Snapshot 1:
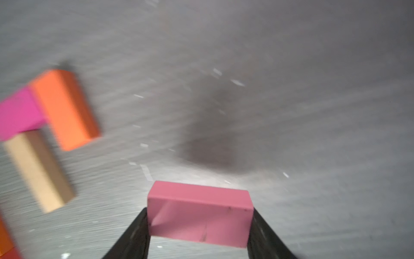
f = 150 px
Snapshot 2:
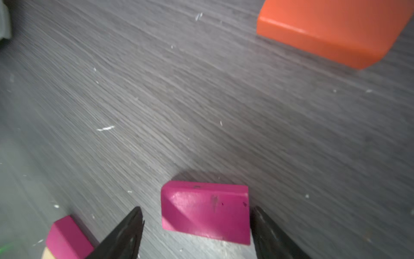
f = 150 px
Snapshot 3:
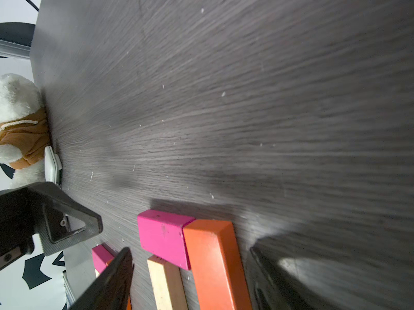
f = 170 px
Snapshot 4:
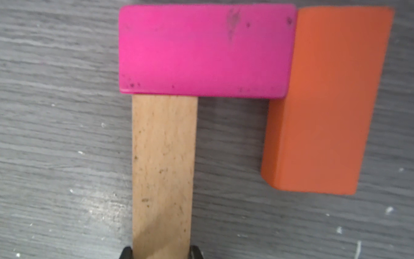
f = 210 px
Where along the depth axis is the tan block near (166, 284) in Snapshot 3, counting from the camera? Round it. 13cm
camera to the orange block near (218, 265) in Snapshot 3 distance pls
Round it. 9cm
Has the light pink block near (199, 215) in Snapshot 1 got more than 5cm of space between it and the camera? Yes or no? yes
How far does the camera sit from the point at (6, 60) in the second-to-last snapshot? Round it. 51cm
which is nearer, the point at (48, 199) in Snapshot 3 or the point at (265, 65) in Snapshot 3 the point at (265, 65) in Snapshot 3
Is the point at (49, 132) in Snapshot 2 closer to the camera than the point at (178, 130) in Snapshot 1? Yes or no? no
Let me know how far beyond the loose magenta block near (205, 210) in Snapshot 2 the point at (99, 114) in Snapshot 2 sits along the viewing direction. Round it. 6cm
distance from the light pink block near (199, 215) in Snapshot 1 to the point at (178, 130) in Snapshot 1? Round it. 7cm
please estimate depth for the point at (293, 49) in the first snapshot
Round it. 10cm
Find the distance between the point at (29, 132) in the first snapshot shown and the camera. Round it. 14cm
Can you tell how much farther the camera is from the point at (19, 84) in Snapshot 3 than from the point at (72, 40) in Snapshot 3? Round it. 13cm
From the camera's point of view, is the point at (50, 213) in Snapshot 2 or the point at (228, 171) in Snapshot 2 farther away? the point at (50, 213) in Snapshot 2
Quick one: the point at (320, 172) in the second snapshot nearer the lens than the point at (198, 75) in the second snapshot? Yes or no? yes
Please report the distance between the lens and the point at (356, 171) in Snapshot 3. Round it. 7cm
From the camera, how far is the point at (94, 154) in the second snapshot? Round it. 14cm
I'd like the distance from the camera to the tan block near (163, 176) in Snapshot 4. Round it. 7cm
